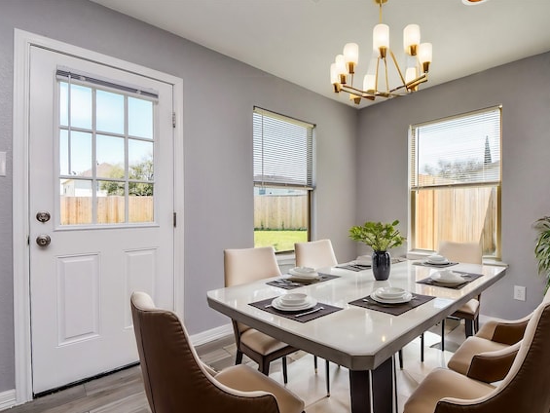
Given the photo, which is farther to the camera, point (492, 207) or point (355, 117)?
point (355, 117)

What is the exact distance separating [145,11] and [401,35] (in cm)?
199

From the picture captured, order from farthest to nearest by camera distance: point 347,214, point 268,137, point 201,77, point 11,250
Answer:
point 347,214
point 268,137
point 201,77
point 11,250

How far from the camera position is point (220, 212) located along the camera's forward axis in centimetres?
289

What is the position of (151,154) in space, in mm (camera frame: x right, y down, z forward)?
(-985, -416, 2487)

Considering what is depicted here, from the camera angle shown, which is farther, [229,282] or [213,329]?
[213,329]

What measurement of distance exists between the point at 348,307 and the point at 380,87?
2978 mm

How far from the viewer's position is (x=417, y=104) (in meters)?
3.69

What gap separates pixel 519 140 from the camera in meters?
2.90

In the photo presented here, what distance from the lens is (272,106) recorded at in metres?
3.35

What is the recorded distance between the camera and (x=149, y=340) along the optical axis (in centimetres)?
86

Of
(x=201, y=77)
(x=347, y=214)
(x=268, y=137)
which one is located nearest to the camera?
(x=201, y=77)

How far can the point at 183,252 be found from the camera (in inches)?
103

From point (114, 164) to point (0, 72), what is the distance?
2.57 feet

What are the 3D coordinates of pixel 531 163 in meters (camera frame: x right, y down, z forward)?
(2.42, -0.41, 2.82)

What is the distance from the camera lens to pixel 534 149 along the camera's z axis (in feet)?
9.21

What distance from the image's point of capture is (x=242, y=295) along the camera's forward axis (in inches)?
60.2

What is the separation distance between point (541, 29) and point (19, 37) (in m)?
3.74

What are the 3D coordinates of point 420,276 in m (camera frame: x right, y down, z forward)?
(0.93, 0.44, 1.93)

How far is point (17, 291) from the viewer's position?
6.22 feet

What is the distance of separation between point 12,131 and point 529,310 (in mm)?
4304

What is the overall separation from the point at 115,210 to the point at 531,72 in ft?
12.7
